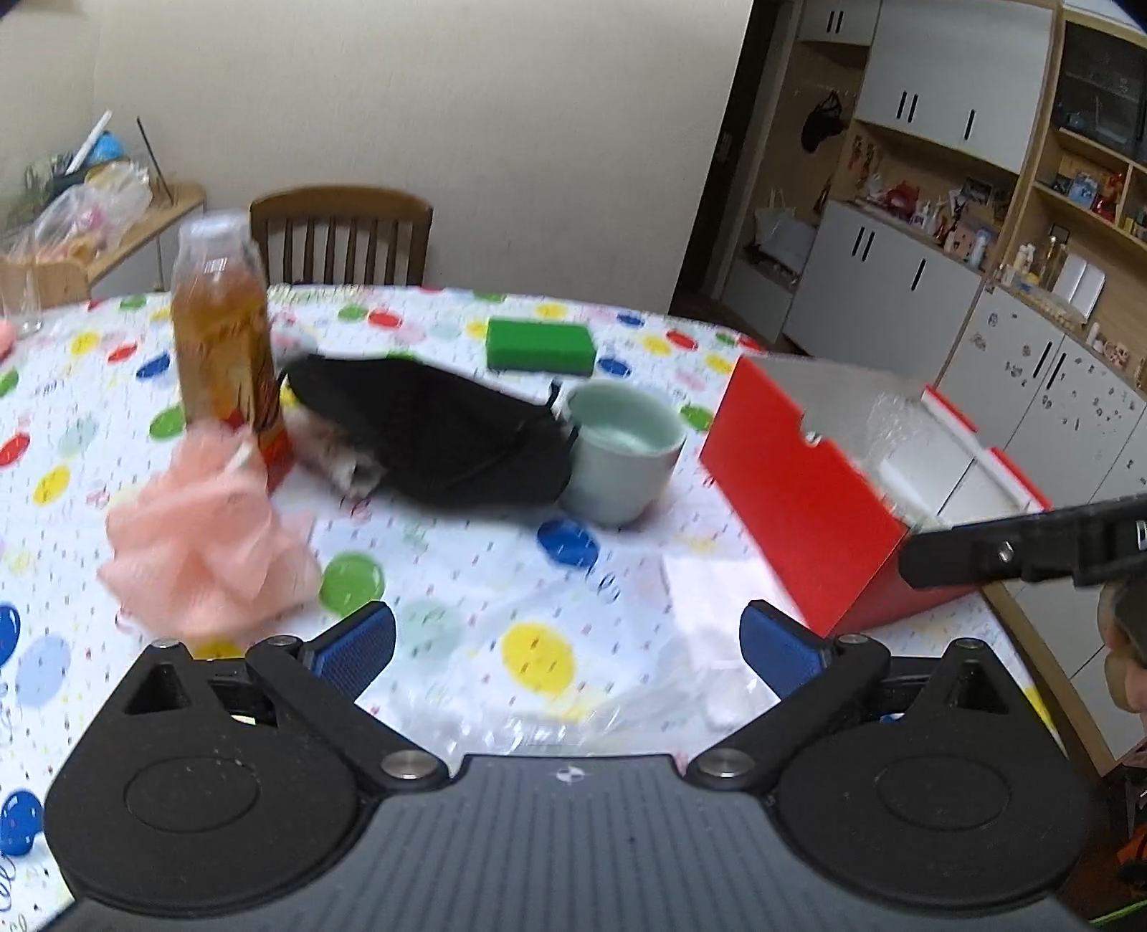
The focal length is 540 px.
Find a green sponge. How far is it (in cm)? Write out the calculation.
Position in the image: (540, 346)
Opposite edges: (484, 344), (597, 352)
Span in pixels = √((597 − 484)² + (352 − 344)²) = 113 px
Real span ≈ 10.7 cm
Depth = focal length × real span ÷ span in pixels = 540 × 10.7 ÷ 113 = 51.1 cm
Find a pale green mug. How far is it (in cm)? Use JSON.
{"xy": [621, 459], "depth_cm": 31.4}
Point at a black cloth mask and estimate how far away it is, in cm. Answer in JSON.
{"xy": [431, 431], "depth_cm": 34.2}
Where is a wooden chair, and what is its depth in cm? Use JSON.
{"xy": [343, 203], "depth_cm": 99.5}
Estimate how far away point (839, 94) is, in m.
2.153
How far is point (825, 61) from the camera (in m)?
2.055
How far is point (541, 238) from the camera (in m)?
1.226
